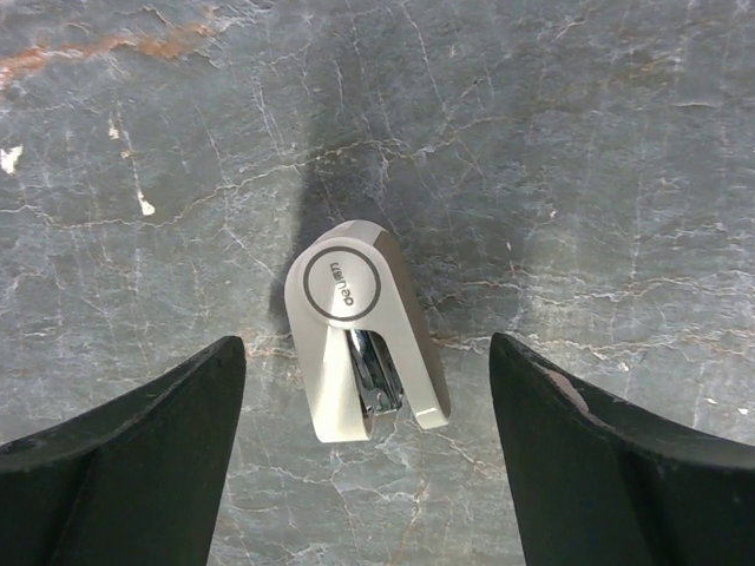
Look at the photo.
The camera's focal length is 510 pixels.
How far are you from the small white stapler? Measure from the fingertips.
The fingertips are 0.6 cm from the small white stapler.
